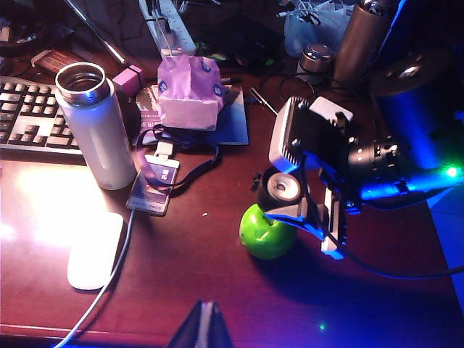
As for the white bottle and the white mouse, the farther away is the white mouse.
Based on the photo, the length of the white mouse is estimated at 106 millimetres.
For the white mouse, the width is 61 millimetres.
